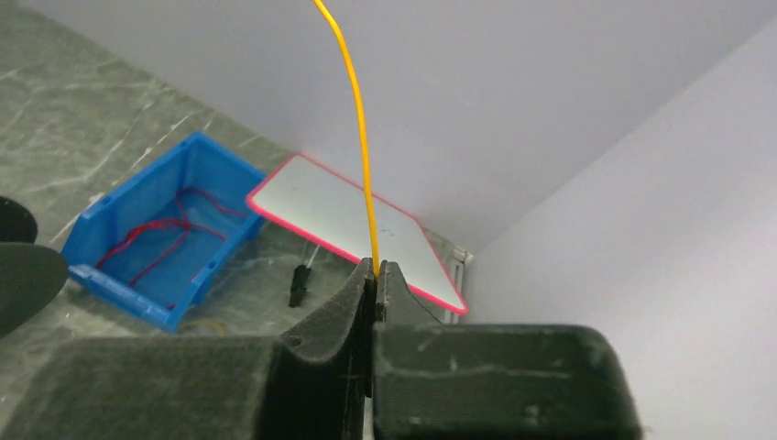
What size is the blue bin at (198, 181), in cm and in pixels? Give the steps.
True span ≈ 24.8 cm
Edges: (106, 300), (228, 151)
Span in the image = √((228 − 106)² + (300 − 151)²) = 193 px
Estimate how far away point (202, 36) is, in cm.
68.0
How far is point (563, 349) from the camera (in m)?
0.03
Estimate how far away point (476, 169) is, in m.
0.76
